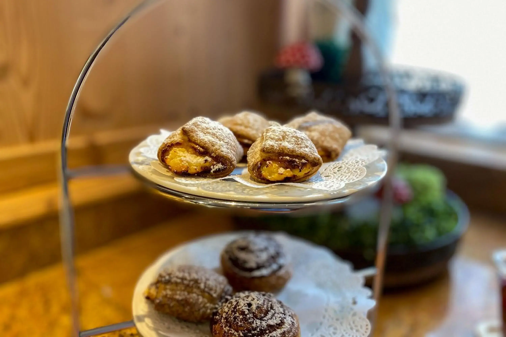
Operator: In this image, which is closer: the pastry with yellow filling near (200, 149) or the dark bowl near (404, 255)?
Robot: pastry with yellow filling
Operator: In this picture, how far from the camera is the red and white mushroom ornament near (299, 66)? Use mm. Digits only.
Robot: 825
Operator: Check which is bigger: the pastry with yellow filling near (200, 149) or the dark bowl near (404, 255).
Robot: dark bowl
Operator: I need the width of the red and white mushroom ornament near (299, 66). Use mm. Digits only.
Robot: 64
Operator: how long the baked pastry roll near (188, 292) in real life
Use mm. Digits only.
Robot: 70
